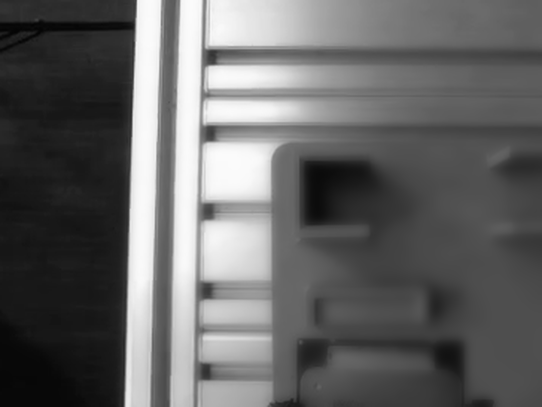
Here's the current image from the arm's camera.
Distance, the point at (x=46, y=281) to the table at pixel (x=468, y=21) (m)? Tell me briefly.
Approximately 1.074 meters.
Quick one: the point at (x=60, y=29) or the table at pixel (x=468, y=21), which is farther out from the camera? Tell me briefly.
It would be the point at (x=60, y=29).
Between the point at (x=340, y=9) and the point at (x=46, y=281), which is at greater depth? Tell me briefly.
It would be the point at (x=46, y=281).
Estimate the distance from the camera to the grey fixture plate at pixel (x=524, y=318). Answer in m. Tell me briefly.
Its depth is about 0.276 meters.
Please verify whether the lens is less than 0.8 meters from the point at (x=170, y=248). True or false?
true
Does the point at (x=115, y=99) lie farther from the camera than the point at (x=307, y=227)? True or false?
true
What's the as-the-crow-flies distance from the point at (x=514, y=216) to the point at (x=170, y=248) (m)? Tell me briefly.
It's about 0.174 meters.
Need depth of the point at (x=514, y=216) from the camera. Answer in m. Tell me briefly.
Approximately 0.279 meters.
